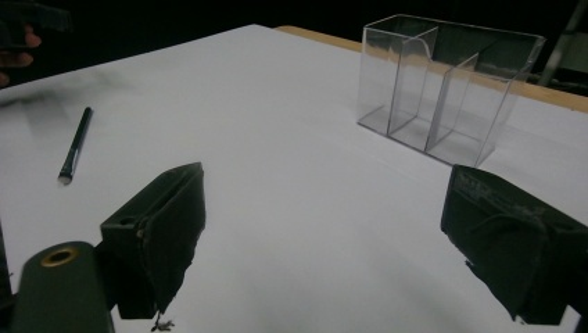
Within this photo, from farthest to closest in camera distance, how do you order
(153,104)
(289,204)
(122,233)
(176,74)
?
(176,74) → (153,104) → (289,204) → (122,233)

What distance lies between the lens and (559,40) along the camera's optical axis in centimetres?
127.3

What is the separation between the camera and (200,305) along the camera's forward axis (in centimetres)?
18.2

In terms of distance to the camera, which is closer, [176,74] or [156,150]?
[156,150]

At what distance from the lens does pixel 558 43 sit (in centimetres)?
128.1

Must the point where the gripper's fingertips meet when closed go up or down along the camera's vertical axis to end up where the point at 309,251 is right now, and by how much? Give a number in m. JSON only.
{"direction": "down", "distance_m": 0.053}

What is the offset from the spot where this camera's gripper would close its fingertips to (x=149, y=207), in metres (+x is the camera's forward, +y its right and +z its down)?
(-0.046, -0.041, 0.003)

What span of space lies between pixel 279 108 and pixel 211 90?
11.4cm

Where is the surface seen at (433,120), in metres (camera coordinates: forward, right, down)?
(0.263, 0.122, -0.040)

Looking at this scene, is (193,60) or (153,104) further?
(193,60)

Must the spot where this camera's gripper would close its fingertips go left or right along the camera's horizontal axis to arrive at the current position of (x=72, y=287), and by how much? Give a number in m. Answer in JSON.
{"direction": "left", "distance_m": 0.046}

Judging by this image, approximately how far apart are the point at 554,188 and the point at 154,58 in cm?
58.6

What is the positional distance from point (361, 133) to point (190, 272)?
21.1 centimetres

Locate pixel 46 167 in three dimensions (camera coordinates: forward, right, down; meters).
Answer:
(0.301, -0.249, 0.001)

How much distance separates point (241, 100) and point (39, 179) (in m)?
0.228

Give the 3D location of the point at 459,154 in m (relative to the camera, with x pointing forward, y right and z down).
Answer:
(0.261, 0.145, -0.010)

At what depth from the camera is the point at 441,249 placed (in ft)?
0.672

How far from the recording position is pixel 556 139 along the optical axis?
0.292 meters

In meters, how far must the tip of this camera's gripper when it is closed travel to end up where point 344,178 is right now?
0.157

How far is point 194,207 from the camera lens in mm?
84

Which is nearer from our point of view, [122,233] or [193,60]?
[122,233]

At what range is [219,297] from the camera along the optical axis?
186mm

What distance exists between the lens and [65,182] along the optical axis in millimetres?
280

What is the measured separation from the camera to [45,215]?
9.77 inches

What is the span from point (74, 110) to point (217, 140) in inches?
8.90

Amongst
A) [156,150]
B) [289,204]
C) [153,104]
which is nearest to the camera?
[289,204]
